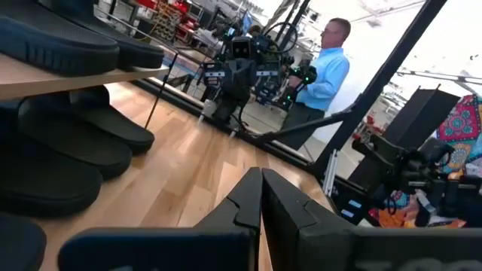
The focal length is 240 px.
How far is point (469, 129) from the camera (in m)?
2.37
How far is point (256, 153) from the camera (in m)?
0.72
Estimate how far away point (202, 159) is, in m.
0.52
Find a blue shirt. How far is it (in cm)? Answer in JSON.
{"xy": [332, 64], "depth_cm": 193.1}
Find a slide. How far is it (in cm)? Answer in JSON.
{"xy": [44, 41], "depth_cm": 18.6}
